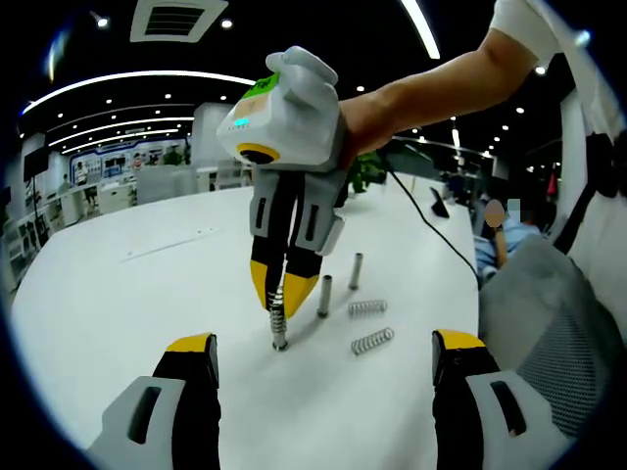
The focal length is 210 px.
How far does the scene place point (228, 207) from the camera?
715 mm

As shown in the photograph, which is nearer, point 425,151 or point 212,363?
point 212,363

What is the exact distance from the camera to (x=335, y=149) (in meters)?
0.14

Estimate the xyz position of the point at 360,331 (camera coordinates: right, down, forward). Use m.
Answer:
(0.048, 0.115, 0.236)

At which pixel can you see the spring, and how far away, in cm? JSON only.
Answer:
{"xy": [279, 308], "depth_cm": 17.7}

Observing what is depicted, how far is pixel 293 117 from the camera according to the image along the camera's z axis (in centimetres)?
9.6

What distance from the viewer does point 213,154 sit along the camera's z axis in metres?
4.60

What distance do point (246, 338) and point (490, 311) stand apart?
0.38 m

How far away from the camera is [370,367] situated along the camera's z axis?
0.606 feet

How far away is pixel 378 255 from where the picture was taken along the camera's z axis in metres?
0.45

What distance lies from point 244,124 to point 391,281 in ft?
1.09

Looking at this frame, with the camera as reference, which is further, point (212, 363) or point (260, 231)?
point (260, 231)

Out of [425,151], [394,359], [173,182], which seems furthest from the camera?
[425,151]

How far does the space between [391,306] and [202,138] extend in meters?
5.69

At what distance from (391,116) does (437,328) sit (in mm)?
267

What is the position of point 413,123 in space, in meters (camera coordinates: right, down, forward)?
(0.088, -0.109, 0.161)

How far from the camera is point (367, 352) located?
0.671ft

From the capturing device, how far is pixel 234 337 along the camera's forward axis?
0.21 m
